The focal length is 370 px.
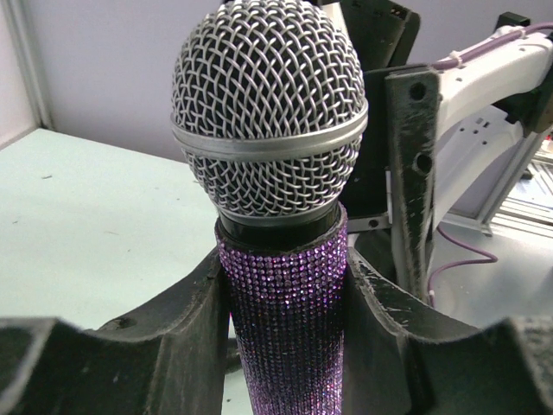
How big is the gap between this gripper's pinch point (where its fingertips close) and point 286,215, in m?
0.058

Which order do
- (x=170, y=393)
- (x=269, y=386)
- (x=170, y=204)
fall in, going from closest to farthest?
(x=170, y=393) → (x=269, y=386) → (x=170, y=204)

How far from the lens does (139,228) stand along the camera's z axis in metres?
0.642

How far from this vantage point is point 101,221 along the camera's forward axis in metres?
0.642

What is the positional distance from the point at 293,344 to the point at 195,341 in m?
0.043

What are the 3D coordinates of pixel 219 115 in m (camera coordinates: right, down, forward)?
(-0.012, -0.020, 0.081)

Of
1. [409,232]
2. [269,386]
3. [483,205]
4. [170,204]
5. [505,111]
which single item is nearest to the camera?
[269,386]

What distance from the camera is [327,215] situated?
101 mm

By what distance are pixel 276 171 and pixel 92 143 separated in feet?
2.788

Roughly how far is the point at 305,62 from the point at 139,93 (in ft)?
2.685

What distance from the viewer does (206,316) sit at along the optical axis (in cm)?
9.1

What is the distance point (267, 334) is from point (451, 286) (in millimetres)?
613

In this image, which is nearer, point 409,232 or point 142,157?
point 409,232

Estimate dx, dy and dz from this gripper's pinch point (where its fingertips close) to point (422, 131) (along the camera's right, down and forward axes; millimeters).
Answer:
(62, -54, 20)

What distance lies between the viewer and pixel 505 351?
0.038m

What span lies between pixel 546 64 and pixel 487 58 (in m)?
0.083

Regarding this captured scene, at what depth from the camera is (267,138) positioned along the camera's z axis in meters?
0.081

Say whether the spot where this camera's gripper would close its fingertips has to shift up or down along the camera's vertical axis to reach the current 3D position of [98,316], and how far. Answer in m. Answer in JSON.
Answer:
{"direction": "down", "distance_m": 0.125}

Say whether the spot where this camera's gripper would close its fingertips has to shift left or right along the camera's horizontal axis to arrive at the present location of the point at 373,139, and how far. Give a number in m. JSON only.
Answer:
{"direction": "right", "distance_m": 0.045}

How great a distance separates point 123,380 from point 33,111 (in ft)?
3.265

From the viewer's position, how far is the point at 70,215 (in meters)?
0.644

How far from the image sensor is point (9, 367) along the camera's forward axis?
0.114 feet

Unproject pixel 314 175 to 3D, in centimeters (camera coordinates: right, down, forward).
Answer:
(0.9, -0.8, 8.8)

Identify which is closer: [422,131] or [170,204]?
[422,131]

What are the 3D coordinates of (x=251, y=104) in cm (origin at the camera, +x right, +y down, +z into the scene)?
(-0.5, -2.2, 7.9)

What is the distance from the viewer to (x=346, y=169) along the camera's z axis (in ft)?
0.314
